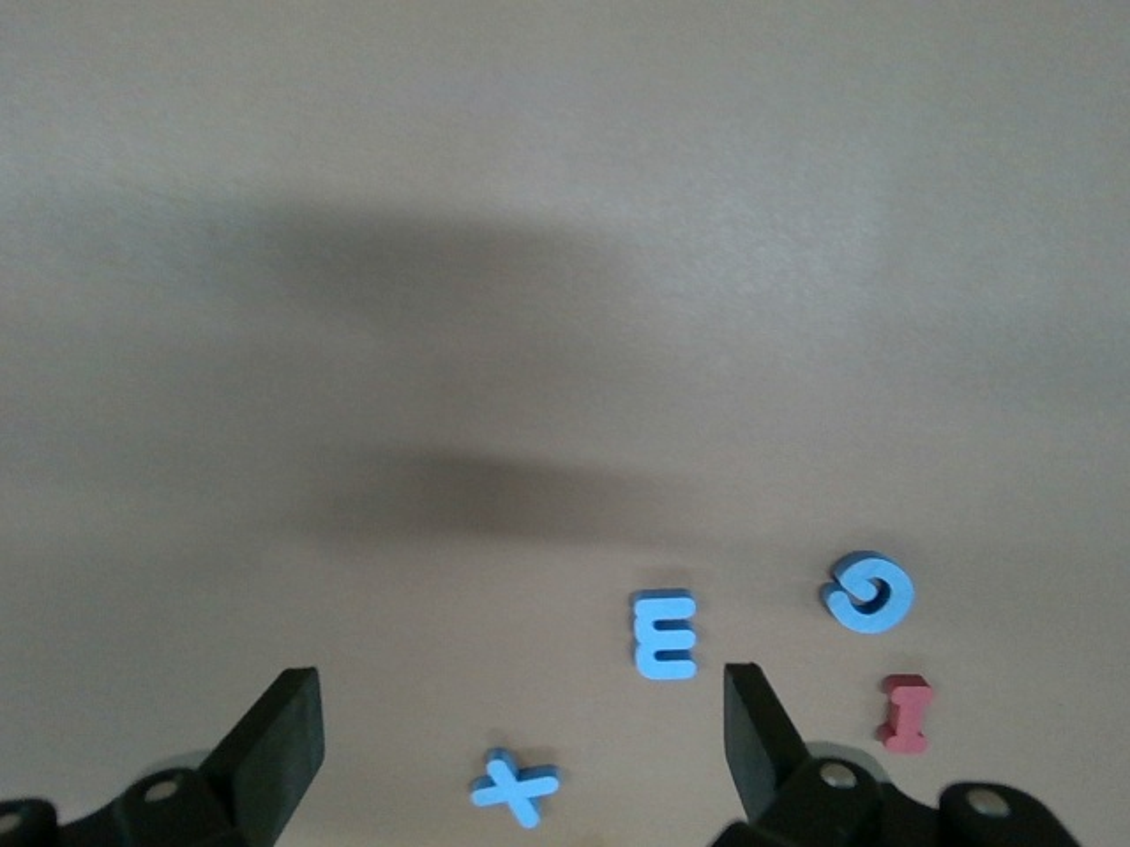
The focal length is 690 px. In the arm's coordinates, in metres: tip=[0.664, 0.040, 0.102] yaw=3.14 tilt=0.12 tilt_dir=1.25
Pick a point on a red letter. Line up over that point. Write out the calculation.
Red letter: pixel (904, 715)
Where the gripper would land: (548, 518)
Error right in the picture ≈ 0.144 m
Error up in the picture ≈ -0.085 m
Picture right, in the arm's axes = (cos(yaw), sin(yaw)) = (cos(3.14), sin(3.14)) = (-1.000, 0.002)
Picture up, in the arm's axes = (-sin(yaw), cos(yaw)) = (-0.002, -1.000)
Move = error right * picture right + error up * picture up = 0.144 * (-1.000, 0.002) + (-0.085) * (-0.002, -1.000) = (-0.144, 0.085) m
Goal = tip + move = (0.664, 0.040) + (-0.144, 0.085) = (0.520, 0.125) m
Length of the move = sqrt((-0.144)^2 + 0.085^2) = 0.167 m
Lined up before the move (within 0.02 m)? 0.167 >= 0.02, so no
